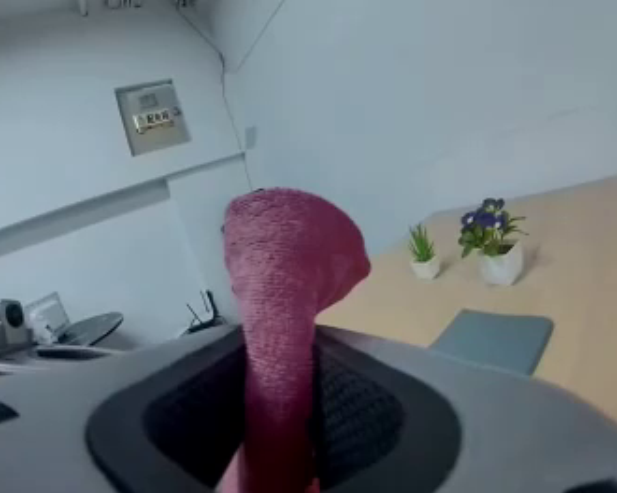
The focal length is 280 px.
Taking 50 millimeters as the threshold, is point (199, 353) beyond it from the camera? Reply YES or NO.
YES
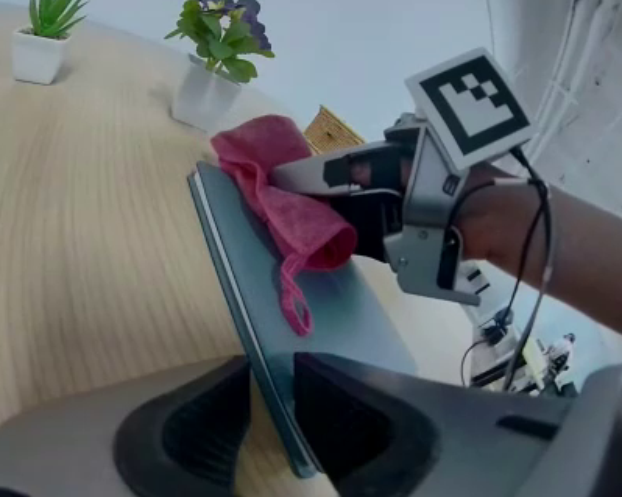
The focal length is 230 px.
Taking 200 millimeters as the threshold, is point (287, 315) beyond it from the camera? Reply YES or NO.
NO
